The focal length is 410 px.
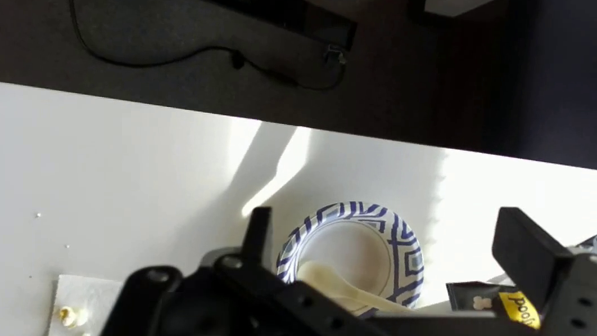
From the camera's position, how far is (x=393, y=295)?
1.384ft

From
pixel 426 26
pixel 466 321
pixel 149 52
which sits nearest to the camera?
pixel 466 321

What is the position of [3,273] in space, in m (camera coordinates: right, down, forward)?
(-0.269, 0.096, 0.378)

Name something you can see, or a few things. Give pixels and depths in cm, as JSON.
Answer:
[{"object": "counter", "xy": [111, 159], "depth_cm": 38.1}, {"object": "blue-and-white paper bowl", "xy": [408, 255], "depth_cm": 40.7}, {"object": "spoon", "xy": [335, 287], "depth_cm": 41.9}]

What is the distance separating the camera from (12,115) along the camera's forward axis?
0.364 m

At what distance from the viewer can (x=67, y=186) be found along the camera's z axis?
378 mm

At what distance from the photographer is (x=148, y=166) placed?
38.7 cm

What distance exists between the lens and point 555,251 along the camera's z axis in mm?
123

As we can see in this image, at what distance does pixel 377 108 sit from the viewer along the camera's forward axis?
3.814 ft

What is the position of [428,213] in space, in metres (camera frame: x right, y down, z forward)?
(0.138, 0.049, 0.436)

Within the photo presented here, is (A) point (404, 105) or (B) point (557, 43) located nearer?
(B) point (557, 43)

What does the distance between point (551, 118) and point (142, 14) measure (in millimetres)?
936

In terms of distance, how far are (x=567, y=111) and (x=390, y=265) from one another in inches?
19.59

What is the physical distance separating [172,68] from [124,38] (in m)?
0.132

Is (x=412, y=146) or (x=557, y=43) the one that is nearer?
(x=412, y=146)

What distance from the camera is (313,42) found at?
1.113m

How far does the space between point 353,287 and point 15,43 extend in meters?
1.037

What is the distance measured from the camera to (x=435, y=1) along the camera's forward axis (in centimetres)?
101.1
